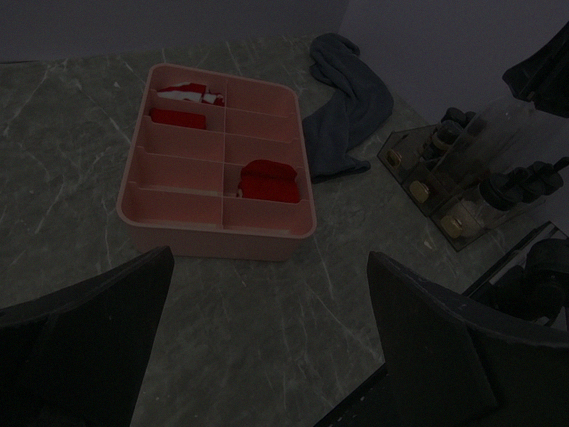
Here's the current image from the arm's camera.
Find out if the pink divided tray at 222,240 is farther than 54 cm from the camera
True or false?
False

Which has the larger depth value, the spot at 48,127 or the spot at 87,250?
The spot at 48,127

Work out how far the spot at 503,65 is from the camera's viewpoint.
Around 68.4 cm

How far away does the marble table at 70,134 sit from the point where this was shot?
Around 52.2 cm

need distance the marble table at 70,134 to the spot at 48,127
Around 3.4 cm

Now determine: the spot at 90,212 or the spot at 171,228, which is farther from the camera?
The spot at 90,212

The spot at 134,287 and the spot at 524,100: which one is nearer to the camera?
The spot at 134,287

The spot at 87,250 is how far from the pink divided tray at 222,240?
Around 17.0 cm

